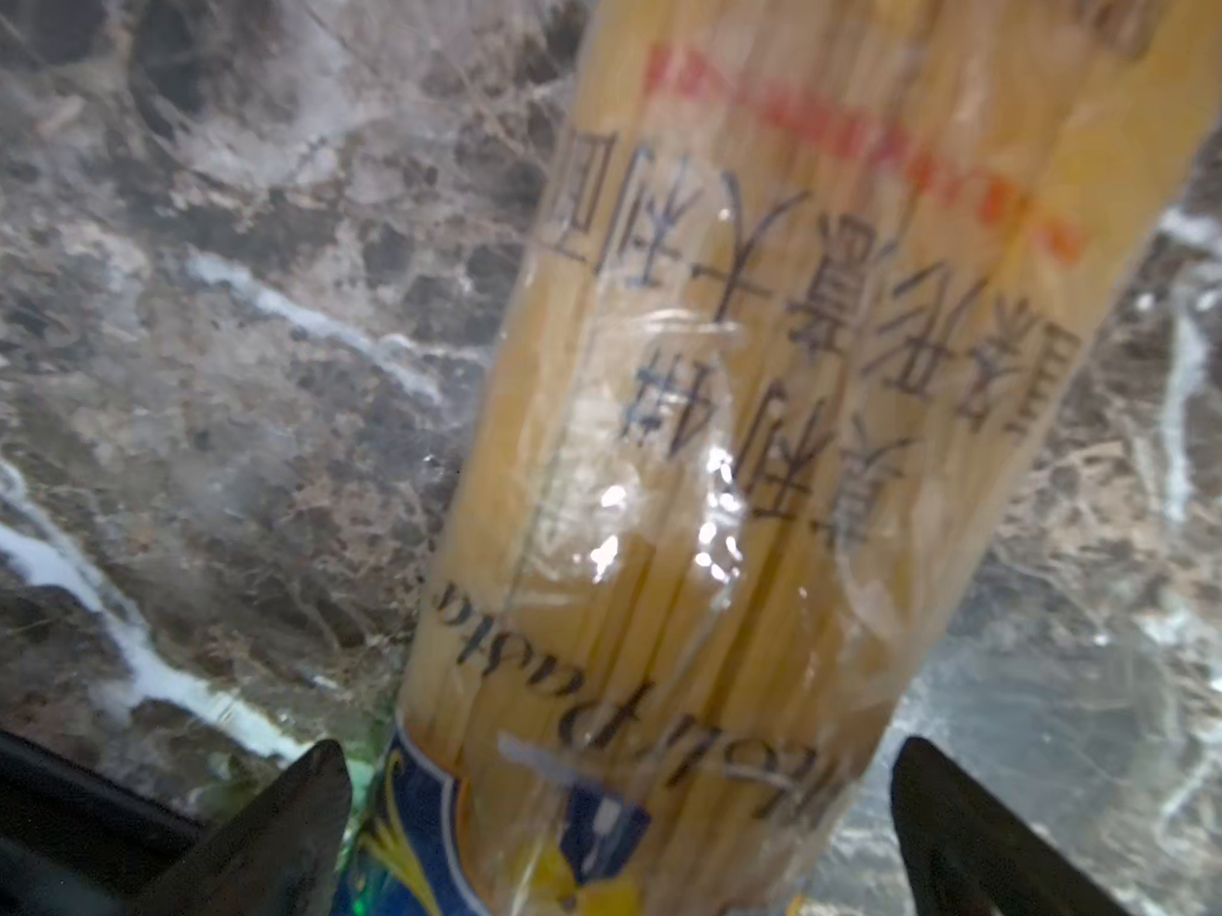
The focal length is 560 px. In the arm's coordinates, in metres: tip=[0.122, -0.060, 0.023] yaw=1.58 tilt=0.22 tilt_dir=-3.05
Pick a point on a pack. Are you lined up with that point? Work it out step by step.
Pack: pixel (739, 403)
Going straight down, the gripper lands at: (616, 766)
Gap right in the picture ≈ 0.014 m
Gap up in the picture ≈ 0.062 m
Picture right, in the arm's axes = (cos(yaw), sin(yaw)) = (cos(1.58), sin(1.58)) = (-0.009, 1.000)
Picture up, in the arm's axes = (-sin(yaw), cos(yaw)) = (-1.000, -0.009)
Move = gap right × picture right + gap up × picture up = 0.014 × (-0.009, 1.000) + 0.062 × (-1.000, -0.009) = (-0.062, 0.013) m
Goal = tip + move = (0.122, -0.060) + (-0.062, 0.013) = (0.060, -0.047) m
Distance to move = √((-0.062)² + 0.013²) = 0.063 m
Lined up (within 0.02 m)? 0.063 ≥ 0.02, so no
